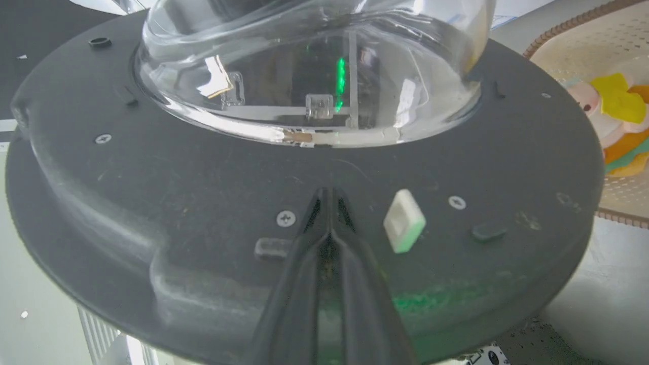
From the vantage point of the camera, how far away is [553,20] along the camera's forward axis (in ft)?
1.366

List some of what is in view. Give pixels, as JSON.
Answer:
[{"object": "clear glass bowl", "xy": [314, 66]}]
